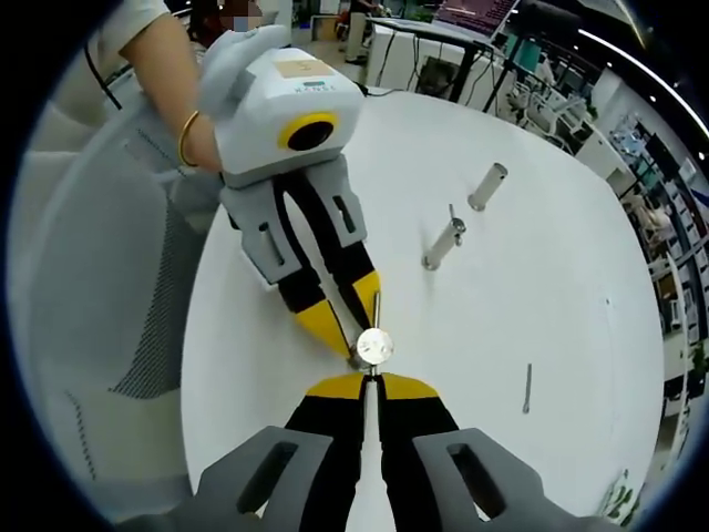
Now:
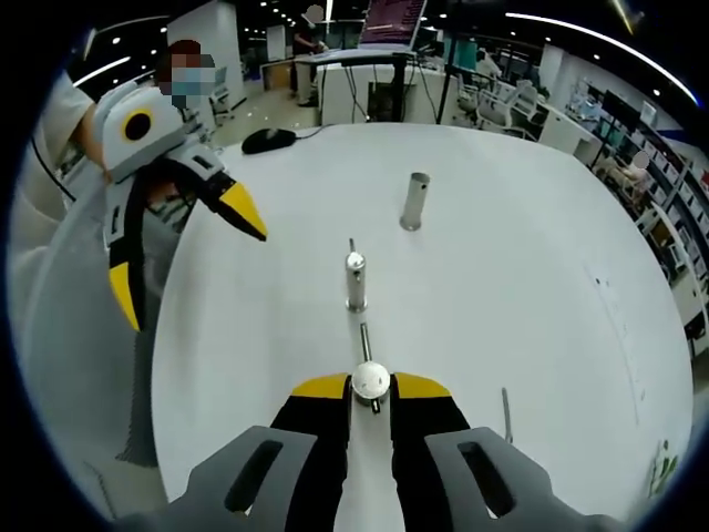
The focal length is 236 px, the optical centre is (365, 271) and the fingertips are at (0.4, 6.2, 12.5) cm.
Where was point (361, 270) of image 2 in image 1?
[460, 235]
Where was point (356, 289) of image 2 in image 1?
[442, 250]
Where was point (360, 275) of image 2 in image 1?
[457, 239]
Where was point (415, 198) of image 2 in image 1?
[489, 184]
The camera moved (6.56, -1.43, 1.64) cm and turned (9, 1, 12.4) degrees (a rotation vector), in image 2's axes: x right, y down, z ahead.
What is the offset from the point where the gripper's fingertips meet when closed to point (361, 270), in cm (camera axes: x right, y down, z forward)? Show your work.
Match in image 1: (460, 235)
Lens distortion: small
With the camera's turn undone = (460, 235) rotated by (-9, -1, -12.4) degrees = (448, 254)
Shift in x = 448 - 361 = 87 px
Pixels from centre = 448 - 365 = 83 px
Depth = (focal length * move right - pixels from centre * move ahead) / shift = (236 * 6.56 - 83 * 1.64) / 87 = (1548.16 - 136.12) / 87 = 1412.04 / 87 = 16.2 cm
Right of the camera = (x - centre x) * depth / focal length = (361 - 365) * 16.2 / 236 = -0.3 cm
Down from the camera = (y - centre y) * depth / focal length = (270 - 271) * 16.2 / 236 = -0.1 cm
Offset = (right, down, depth) - fingertips = (-0.3, -0.1, 16.2) - (0.4, 6.2, 12.5) = (-0.7, -6.3, 3.7) cm
Would the fingertips close on that exact spot? no
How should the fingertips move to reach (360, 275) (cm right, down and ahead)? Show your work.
Match in image 1: (457, 239)
Lens distortion: small
With the camera's turn undone = (457, 239) rotated by (-9, -1, -12.4) degrees = (446, 258)
Shift in x = 446 - 360 = 86 px
Pixels from centre = 446 - 365 = 81 px
Depth = (focal length * move right - pixels from centre * move ahead) / shift = (236 * 6.56 - 81 * 1.64) / 86 = (1548.16 - 132.84) / 86 = 1415.32 / 86 = 16.5 cm
Right of the camera = (x - centre x) * depth / focal length = (360 - 365) * 16.5 / 236 = -0.3 cm
Down from the camera = (y - centre y) * depth / focal length = (275 - 271) * 16.5 / 236 = 0.3 cm
Offset = (right, down, depth) - fingertips = (-0.3, 0.3, 16.5) - (0.4, 6.2, 12.5) = (-0.7, -5.9, 4.0) cm
Would the fingertips close on that exact spot? no
